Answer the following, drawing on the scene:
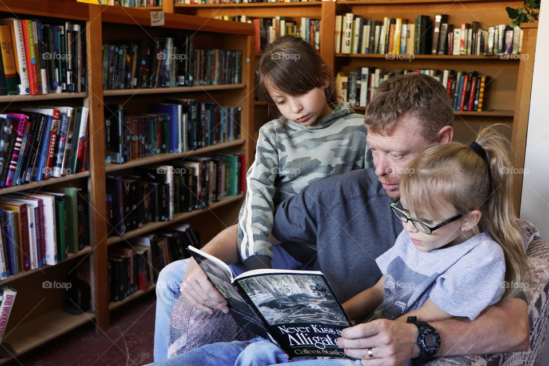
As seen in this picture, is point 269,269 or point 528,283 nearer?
point 269,269

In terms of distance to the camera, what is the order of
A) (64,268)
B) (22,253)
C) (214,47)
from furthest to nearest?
(214,47)
(64,268)
(22,253)

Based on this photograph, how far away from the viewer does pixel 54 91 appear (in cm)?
213

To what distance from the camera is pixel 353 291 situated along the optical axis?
1.38 metres

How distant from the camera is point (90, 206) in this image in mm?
2316

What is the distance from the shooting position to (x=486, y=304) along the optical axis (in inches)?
40.4

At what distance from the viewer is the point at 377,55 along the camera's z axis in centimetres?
388

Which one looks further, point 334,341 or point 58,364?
point 58,364

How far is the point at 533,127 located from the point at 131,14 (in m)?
1.80

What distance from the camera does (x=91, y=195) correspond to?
2314 mm

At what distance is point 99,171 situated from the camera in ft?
7.63

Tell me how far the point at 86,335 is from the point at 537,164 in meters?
2.09

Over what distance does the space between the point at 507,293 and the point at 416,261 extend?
212mm

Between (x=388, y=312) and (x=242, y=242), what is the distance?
462 millimetres

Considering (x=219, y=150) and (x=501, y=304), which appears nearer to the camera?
(x=501, y=304)

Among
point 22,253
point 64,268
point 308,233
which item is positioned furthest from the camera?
point 64,268

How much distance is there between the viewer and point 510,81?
3.63 metres

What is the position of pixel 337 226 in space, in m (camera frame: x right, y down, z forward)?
(0.17, 0.12, 1.41)

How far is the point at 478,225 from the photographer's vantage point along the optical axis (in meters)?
1.11

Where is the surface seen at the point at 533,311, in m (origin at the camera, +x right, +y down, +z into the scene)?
(0.61, 0.30, 1.20)

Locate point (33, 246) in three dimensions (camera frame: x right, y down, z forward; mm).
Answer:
(-996, 261, 2102)

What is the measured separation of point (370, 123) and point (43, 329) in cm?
184

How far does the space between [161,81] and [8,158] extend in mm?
1021
